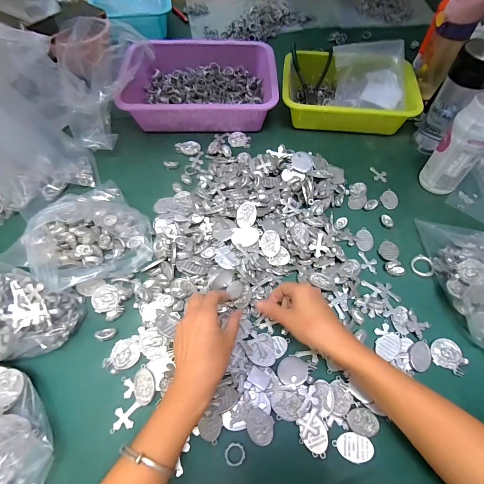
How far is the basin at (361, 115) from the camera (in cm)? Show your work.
Edges: (282, 92), (423, 101)
Actual size ≈ 29.8 cm
Apparent size = √((423 - 282)² + (101 - 92)²) = 141 px
Focal length ≈ 300 px
Distance = focal length × actual size / apparent size = 300 × 29.8 / 141 = 63.4 cm
